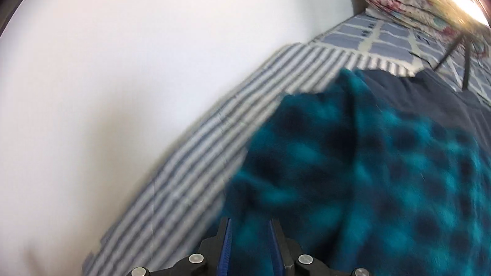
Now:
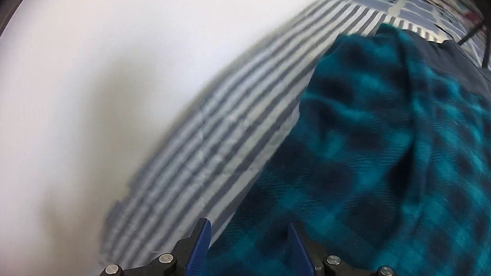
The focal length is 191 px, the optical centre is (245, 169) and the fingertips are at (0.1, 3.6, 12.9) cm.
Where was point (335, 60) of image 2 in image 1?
[269, 132]
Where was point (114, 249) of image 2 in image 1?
out of view
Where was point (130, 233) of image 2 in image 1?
out of view
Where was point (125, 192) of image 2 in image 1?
[98, 247]
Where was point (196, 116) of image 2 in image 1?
[149, 188]
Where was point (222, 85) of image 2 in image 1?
[172, 158]
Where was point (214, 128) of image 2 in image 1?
[162, 202]
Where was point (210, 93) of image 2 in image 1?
[162, 166]
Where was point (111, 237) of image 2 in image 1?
out of view
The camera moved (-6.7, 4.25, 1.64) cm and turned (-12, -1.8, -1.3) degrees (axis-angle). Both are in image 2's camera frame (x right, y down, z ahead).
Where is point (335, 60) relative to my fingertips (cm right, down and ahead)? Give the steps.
Same point in image 1: (269, 132)
Lens distortion: too large to triangulate
Depth by eye ≈ 17.9 cm
Right of the camera ≈ 10.6 cm
Down from the camera ≈ -12.8 cm
From the fingertips = (right, down, depth) - fingertips = (10.6, -12.8, 17.9) - (0.1, 3.6, 12.9) = (10.5, -16.4, 5.0) cm
If I closed now, would that point be between the fingertips? no
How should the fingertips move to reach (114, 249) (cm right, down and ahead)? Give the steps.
Same point in image 1: out of view, so can't triangulate
Depth by eye ≈ 22.3 cm
Right of the camera ≈ -20.0 cm
Down from the camera ≈ 12.3 cm
From the fingertips = (right, down, depth) - fingertips = (-20.0, 12.3, 22.3) - (0.1, 3.6, 12.9) = (-20.1, 8.7, 9.4) cm
If I closed now, would that point be between the fingertips? no
